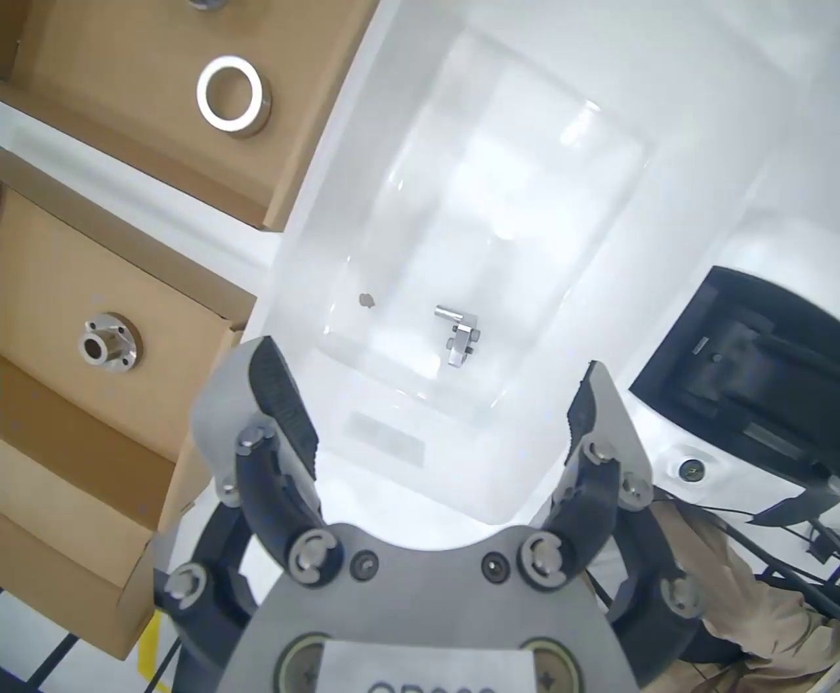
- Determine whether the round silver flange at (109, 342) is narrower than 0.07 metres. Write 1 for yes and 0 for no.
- 1
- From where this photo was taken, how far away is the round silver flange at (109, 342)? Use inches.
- Its depth is about 10.2 inches.
